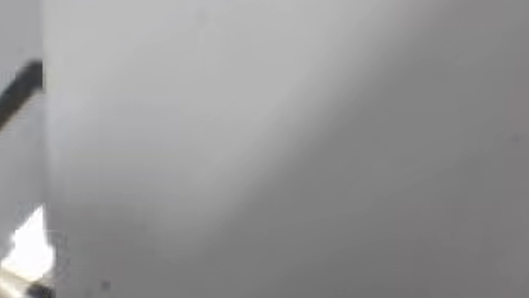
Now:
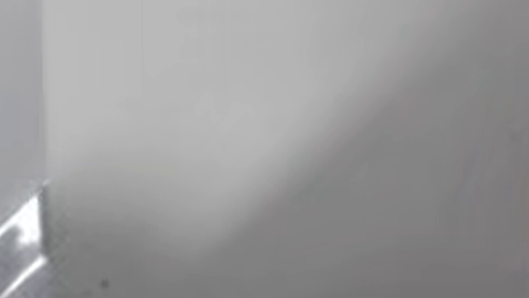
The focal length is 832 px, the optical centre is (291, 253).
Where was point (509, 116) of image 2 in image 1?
[220, 34]
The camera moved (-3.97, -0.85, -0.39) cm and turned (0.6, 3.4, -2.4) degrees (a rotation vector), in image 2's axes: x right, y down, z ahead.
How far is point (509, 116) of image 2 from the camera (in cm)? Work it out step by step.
In image 1: (220, 34)
Lens distortion: small
Corrected for the turn = (220, 34) rotated by (-0.6, -3.4, 2.4) degrees = (179, 38)
Parallax in x = 179 − 509 = -330 px
Pixels from centre = 179 − 291 = -112 px
Depth = (focal length × move right − pixels from centre × move ahead) ÷ parallax = (832 × (-3.97) − (-112) × (-0.39)) ÷ (-330) = (-3303.04 − 43.68) ÷ (-330) = -3346.72 ÷ (-330) = 10.1 cm
